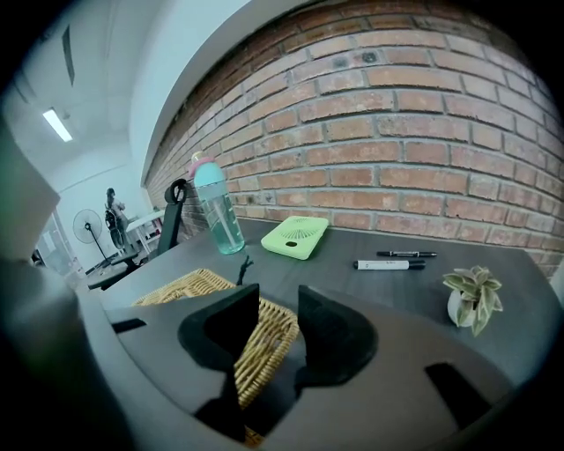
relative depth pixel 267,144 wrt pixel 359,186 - 3.4 inches.
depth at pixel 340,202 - 13.7 inches.
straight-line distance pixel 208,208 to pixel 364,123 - 16.8 inches.
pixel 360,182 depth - 11.8 inches.
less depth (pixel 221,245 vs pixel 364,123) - Pixel 364,123.
